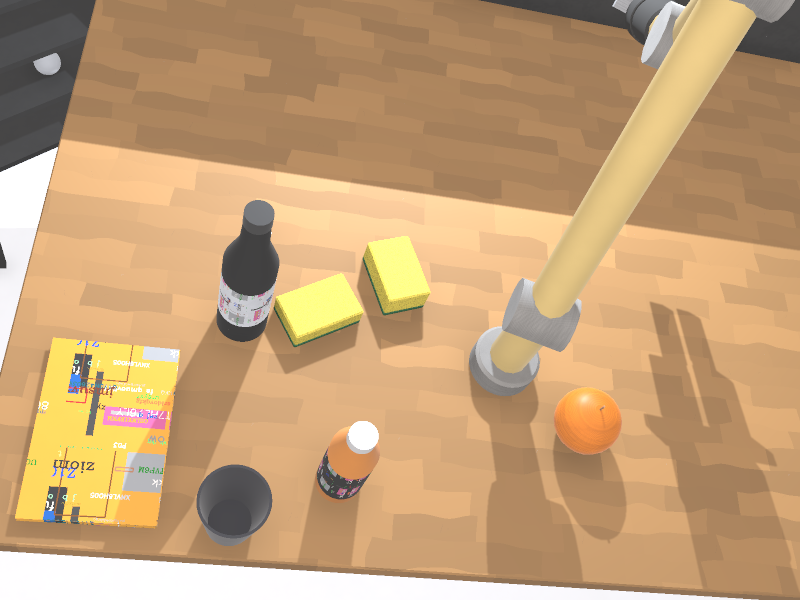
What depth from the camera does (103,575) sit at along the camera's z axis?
65.85 inches

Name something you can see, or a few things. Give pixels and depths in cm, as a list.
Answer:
- sponge [318,310]: 105.3 cm

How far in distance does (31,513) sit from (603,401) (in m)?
0.64

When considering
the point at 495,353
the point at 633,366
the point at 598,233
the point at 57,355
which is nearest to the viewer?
the point at 598,233

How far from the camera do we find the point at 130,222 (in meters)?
1.08

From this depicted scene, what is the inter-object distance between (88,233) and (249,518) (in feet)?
1.31

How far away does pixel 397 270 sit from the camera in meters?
1.09

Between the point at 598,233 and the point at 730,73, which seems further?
the point at 730,73

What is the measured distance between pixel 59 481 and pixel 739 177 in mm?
1060

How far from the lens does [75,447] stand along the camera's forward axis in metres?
0.93

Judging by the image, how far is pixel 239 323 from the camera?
1001 mm

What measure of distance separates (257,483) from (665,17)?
0.62 m

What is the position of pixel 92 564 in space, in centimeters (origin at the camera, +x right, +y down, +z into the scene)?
(-58.6, 50.4, 167.7)

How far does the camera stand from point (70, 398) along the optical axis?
37.55 inches

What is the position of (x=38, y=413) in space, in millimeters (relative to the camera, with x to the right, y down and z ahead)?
(-386, 121, 938)

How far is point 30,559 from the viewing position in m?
1.66

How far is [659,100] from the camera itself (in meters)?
0.77

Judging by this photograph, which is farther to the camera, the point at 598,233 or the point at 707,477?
the point at 707,477
